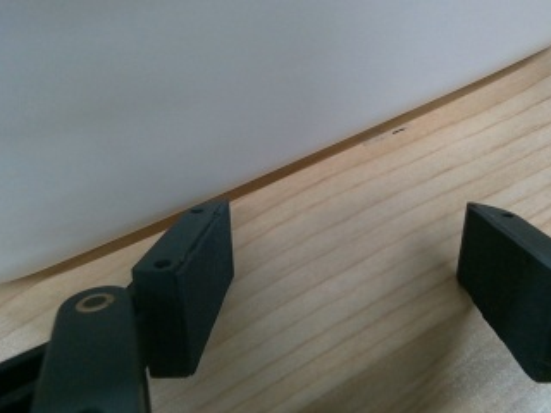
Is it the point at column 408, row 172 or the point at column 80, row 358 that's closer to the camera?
the point at column 80, row 358
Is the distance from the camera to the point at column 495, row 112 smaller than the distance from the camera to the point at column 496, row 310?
no
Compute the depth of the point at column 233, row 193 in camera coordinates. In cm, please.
12.1 centimetres
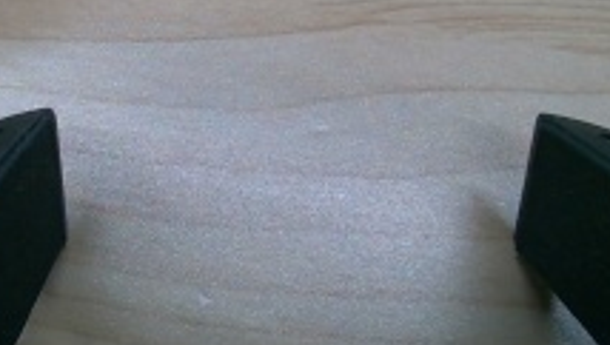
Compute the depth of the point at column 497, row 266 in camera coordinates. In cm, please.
10.4 centimetres
